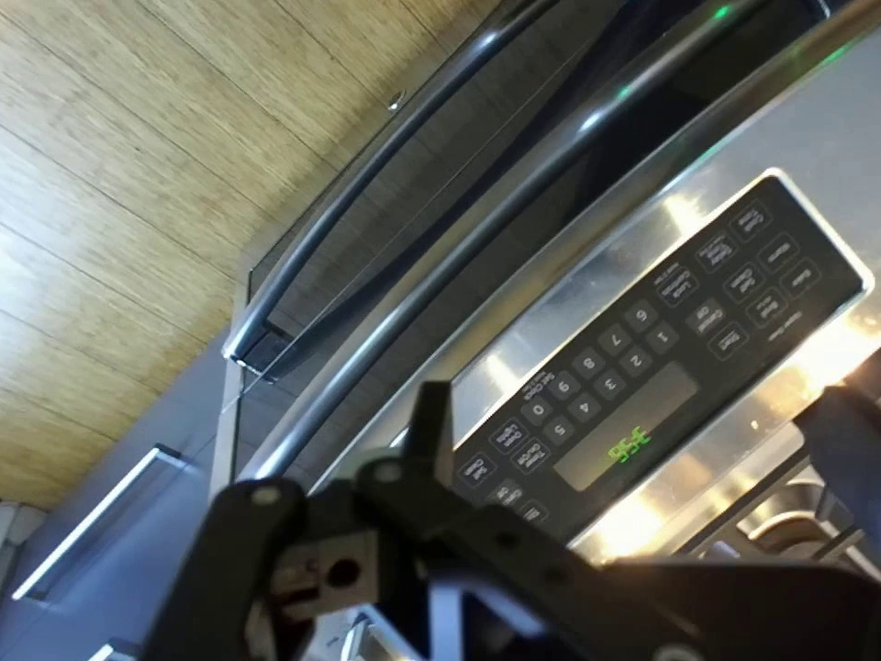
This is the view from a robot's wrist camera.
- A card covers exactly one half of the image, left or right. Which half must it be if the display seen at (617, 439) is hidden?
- Right
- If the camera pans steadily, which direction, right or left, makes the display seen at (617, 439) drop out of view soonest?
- Left
